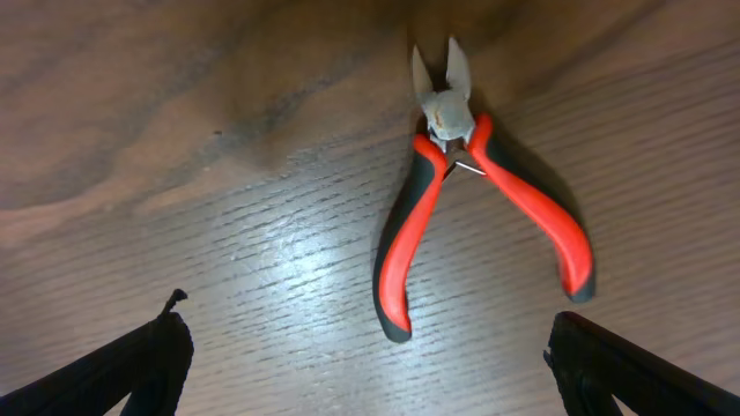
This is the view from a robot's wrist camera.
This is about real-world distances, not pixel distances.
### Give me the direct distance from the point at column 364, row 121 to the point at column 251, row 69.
0.040 m

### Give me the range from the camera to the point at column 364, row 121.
0.125 m

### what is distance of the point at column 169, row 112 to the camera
0.125 m

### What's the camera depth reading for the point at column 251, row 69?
0.119 m

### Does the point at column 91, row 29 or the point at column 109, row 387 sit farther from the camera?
The point at column 91, row 29

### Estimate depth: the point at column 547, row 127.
0.124 m

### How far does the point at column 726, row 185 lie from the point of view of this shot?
0.131 m

